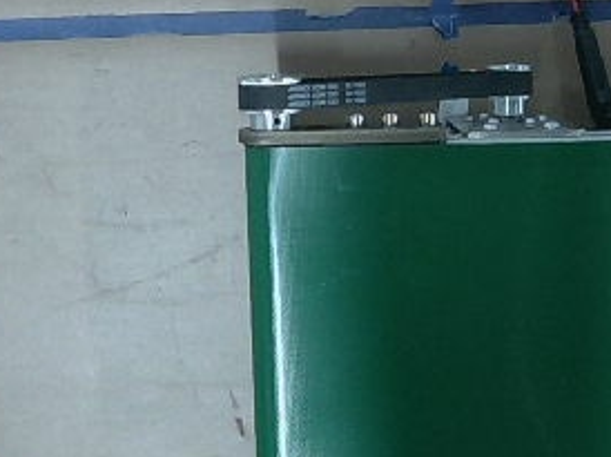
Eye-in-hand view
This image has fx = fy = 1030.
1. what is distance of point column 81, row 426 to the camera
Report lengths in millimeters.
About 511 mm from the camera.
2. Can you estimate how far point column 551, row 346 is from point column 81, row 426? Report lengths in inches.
About 9.1 in apart.
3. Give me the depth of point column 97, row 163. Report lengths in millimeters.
I'd estimate 482 mm.
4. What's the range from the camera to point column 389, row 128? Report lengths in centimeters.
Somewhere near 40.7 cm.
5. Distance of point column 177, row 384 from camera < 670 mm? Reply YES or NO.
YES
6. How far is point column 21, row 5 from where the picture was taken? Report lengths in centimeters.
The camera is 46.6 cm from point column 21, row 5.
